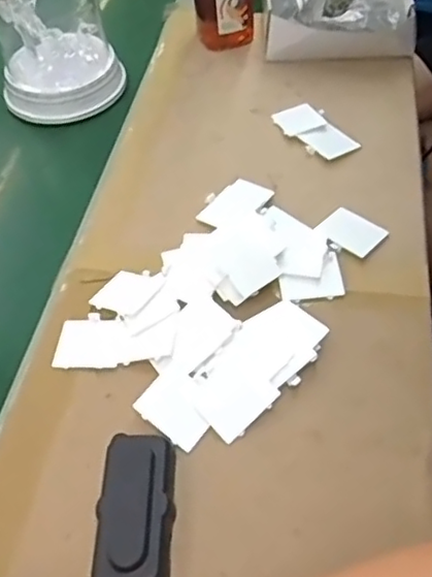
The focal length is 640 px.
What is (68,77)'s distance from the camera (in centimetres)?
74.9

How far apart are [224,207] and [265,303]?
0.121m

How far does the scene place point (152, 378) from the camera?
53.1cm

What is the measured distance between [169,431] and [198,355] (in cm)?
6.5

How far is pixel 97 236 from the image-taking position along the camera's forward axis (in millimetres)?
643

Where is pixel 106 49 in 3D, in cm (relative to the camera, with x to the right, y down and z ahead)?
(-14.0, -30.6, 79.0)

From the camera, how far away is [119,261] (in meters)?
0.621

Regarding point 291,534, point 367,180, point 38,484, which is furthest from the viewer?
point 367,180

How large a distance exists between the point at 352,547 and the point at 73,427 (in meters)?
0.223

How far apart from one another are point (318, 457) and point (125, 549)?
0.150 metres

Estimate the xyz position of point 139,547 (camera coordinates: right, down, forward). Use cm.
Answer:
(-5.0, 16.6, 43.4)

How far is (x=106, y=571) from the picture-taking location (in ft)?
1.409

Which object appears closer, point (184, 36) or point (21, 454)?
point (21, 454)

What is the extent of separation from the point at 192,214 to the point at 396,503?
12.79 inches

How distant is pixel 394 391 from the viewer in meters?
0.513

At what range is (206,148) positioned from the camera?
27.88 inches

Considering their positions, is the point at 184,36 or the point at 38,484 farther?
the point at 184,36

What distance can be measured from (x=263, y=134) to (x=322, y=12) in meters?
0.241

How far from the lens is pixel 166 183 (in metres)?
0.676

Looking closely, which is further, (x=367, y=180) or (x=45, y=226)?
(x=45, y=226)

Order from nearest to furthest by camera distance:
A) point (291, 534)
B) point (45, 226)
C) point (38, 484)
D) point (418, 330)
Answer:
point (291, 534) < point (38, 484) < point (418, 330) < point (45, 226)

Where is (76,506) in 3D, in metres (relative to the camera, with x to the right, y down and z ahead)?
(-0.100, 0.154, 0.474)

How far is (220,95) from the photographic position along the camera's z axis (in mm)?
776
